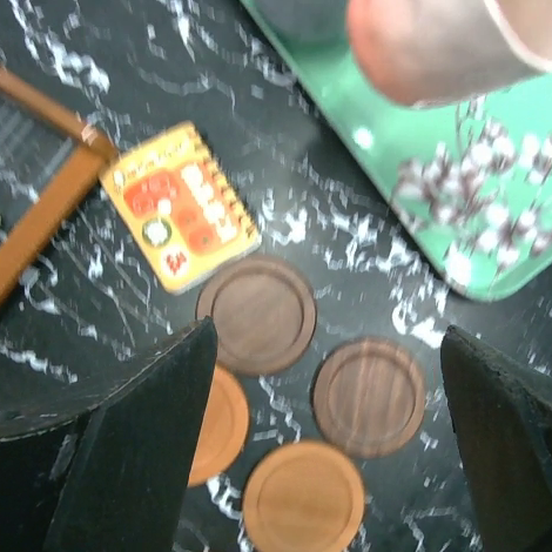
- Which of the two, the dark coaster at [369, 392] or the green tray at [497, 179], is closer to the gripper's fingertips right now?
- the dark coaster
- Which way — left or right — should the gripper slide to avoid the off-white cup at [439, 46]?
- left
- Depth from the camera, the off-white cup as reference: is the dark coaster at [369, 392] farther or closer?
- farther
